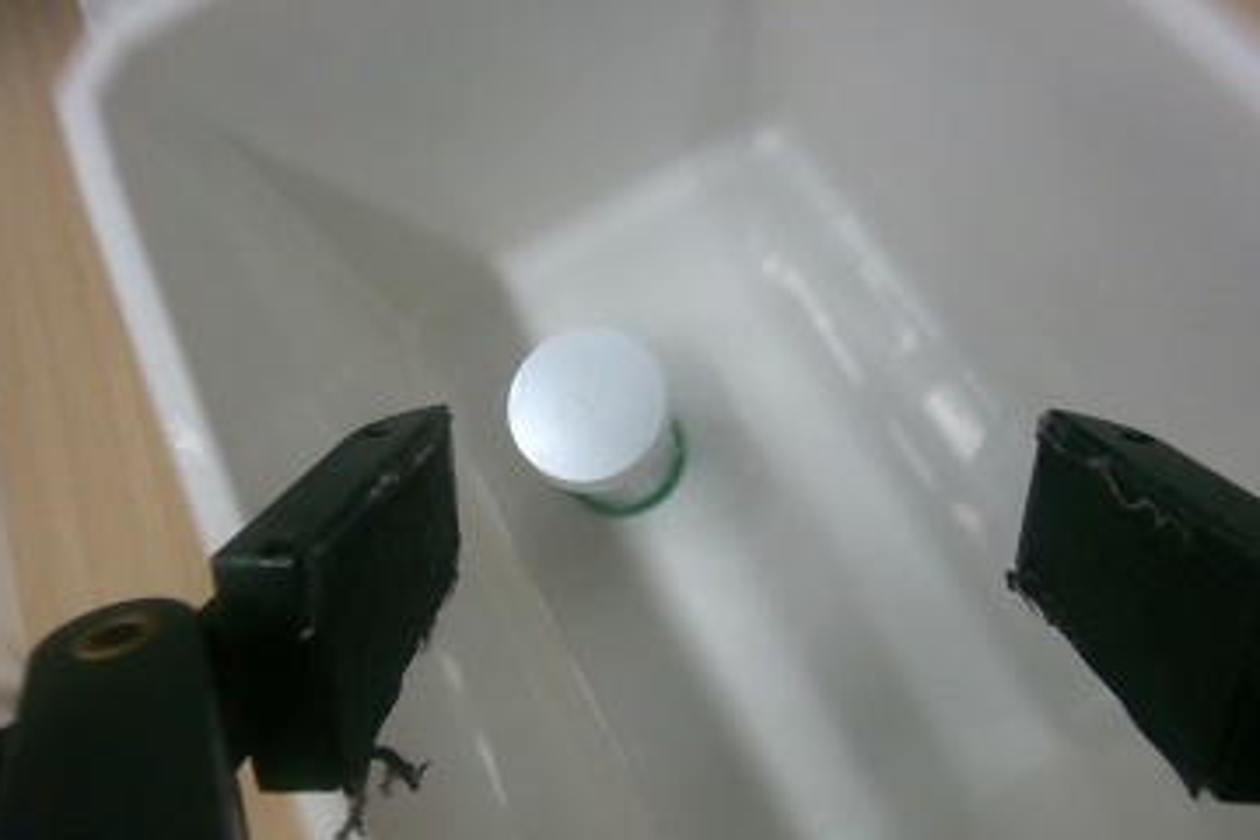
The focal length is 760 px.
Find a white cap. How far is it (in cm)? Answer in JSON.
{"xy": [589, 411], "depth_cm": 20.0}
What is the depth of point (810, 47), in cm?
23.2
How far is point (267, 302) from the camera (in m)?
0.179
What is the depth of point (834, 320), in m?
0.257
